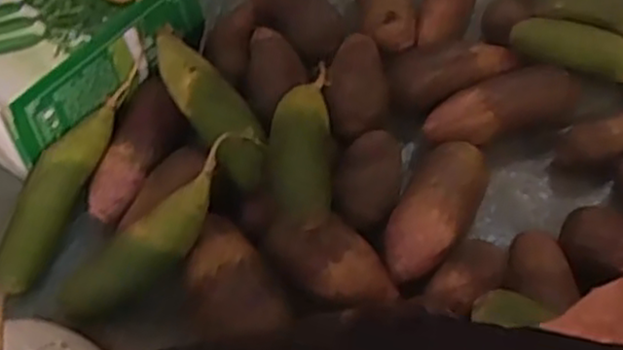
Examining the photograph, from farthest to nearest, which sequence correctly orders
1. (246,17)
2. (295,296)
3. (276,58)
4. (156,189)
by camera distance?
(246,17), (276,58), (156,189), (295,296)

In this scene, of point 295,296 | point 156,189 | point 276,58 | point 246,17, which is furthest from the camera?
point 246,17

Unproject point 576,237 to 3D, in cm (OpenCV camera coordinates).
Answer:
(26.0, 6.2, 71.7)

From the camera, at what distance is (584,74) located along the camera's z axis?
34.23 inches

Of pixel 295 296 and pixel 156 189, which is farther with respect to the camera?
pixel 156 189

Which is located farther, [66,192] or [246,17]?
[246,17]

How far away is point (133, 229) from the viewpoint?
0.685 m

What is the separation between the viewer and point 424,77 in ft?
2.698

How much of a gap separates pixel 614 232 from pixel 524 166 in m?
0.173

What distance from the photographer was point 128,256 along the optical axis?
2.246 feet

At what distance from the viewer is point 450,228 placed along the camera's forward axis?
718 mm

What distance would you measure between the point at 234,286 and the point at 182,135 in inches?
7.76

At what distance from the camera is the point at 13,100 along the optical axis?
709 millimetres

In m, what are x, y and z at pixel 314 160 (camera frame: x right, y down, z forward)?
(0.003, -0.014, 0.717)

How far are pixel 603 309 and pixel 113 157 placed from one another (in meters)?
0.502

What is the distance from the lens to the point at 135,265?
2.253 ft

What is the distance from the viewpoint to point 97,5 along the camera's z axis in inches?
31.21

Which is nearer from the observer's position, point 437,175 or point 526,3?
point 437,175

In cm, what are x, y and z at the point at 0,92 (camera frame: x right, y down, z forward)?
(-29.9, -7.9, 72.3)

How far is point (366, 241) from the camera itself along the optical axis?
0.717m

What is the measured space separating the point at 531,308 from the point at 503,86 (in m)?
0.298

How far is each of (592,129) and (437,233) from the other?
225 millimetres

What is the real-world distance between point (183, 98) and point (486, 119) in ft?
1.077
